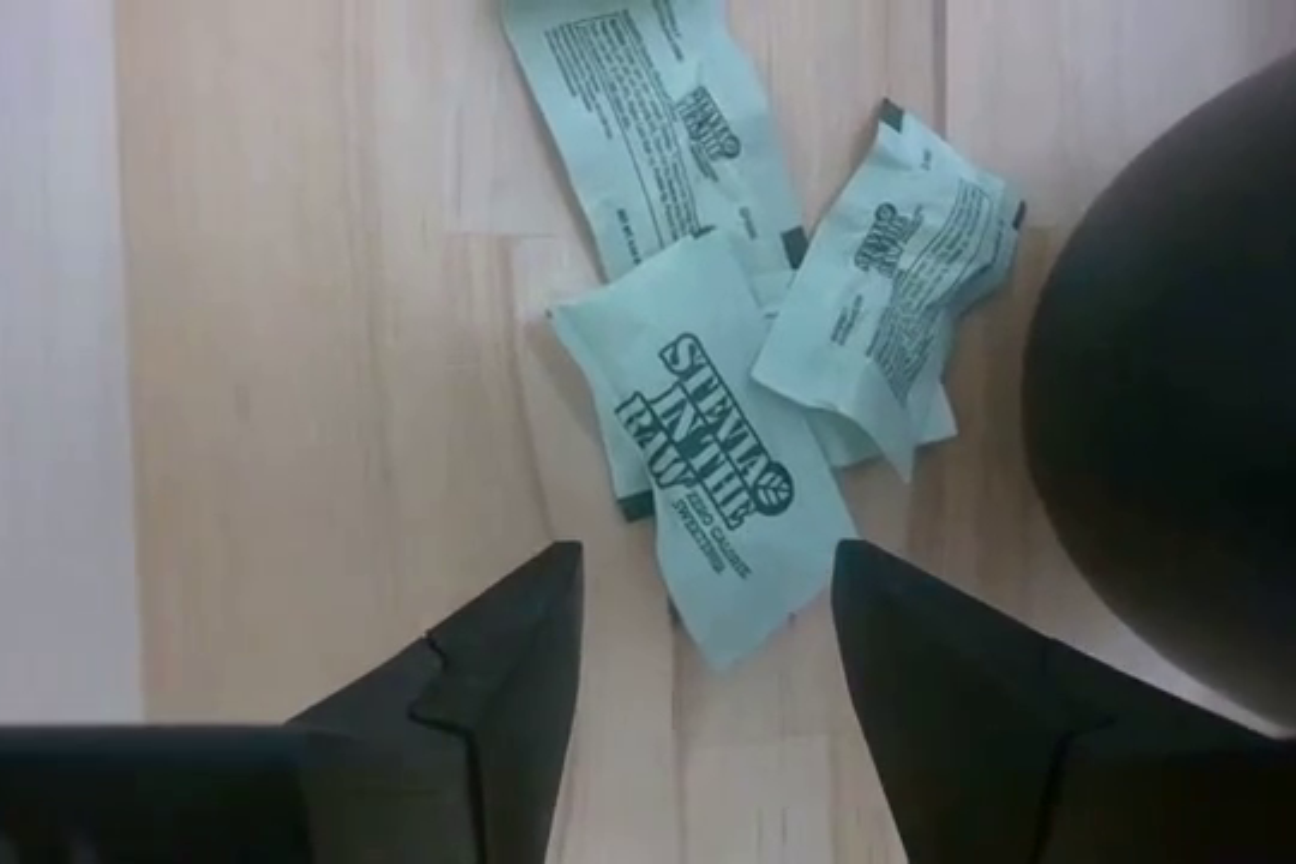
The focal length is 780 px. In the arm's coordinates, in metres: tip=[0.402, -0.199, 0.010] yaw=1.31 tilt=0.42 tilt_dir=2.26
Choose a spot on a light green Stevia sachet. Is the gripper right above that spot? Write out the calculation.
Light green Stevia sachet: at (711, 476)
Where the gripper would land: (679, 550)
Gap right in the picture ≈ 0.004 m
Gap up in the picture ≈ 0.011 m
Picture right, in the arm's axes = (cos(yaw), sin(yaw)) = (cos(1.31), sin(1.31)) = (0.258, 0.966)
Picture up, in the arm's axes = (-sin(yaw), cos(yaw)) = (-0.966, 0.258)
Move = gap right × picture right + gap up × picture up = 0.004 × (0.258, 0.966) + 0.011 × (-0.966, 0.258) = (-0.010, 0.007) m
New position = tip + move = (0.402, -0.199) + (-0.010, 0.007) = (0.392, -0.192) m
Distance to move = √((-0.010)² + 0.007²) = 0.012 m
Lined up (within 0.02 m)? 0.012 < 0.02, so yes
